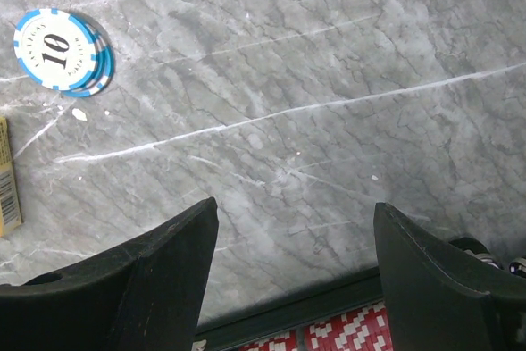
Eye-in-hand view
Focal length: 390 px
> How far is the whitish poker chip at pixel column 53, row 40 from the end effector fingertips?
15.2 centimeters.
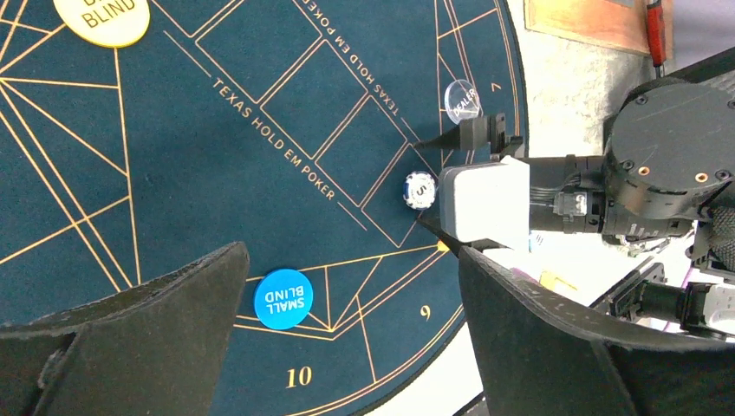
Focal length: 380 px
> How far is the white chip from the end effector fingertips?
24.4 centimeters.
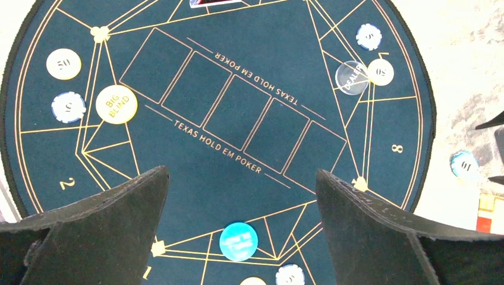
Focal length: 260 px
> How far is the yellow disc at pixel column 116, row 103 from the end effector fingertips?
25.6 centimeters.
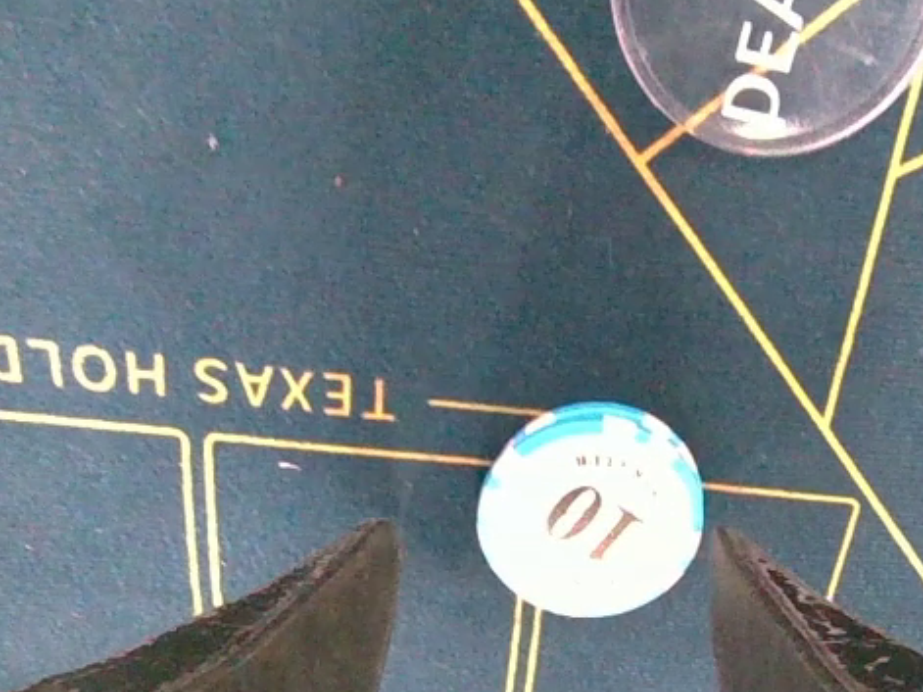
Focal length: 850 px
> How far is the whitish poker chip from the end effector fingertips?
1.0 centimeters.
